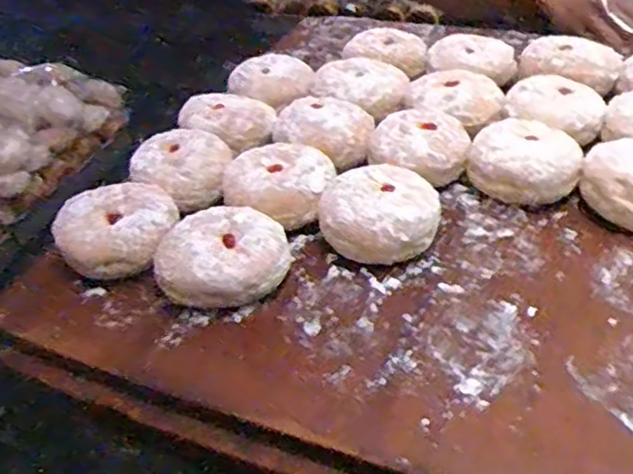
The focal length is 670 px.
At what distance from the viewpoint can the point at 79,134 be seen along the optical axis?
54.38 inches

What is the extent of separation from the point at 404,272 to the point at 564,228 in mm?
126

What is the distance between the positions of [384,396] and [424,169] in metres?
0.195

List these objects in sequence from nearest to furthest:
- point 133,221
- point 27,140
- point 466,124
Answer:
point 133,221 → point 466,124 → point 27,140

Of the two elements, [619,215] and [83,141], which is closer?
[619,215]

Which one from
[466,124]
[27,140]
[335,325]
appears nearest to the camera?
[335,325]

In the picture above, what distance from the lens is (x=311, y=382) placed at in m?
0.403

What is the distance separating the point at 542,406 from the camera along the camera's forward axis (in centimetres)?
37.6

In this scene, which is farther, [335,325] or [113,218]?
[113,218]

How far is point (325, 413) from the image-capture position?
386 mm

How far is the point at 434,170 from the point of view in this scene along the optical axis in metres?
0.519

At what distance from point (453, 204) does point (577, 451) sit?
0.729ft

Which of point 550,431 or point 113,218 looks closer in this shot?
point 550,431

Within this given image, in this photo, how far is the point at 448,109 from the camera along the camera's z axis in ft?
1.881

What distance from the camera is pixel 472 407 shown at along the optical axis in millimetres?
379

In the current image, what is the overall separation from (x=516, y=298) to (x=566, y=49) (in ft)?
0.986

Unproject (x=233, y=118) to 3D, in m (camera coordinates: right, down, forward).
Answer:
(-0.072, -0.103, 0.581)

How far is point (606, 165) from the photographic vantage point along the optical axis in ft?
1.592

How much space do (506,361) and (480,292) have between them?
0.059 m

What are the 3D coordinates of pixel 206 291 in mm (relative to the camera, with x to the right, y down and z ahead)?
(-71, 35, 436)

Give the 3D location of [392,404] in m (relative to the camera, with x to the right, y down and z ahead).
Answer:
(0.043, 0.096, 0.385)

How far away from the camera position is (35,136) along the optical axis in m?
1.321
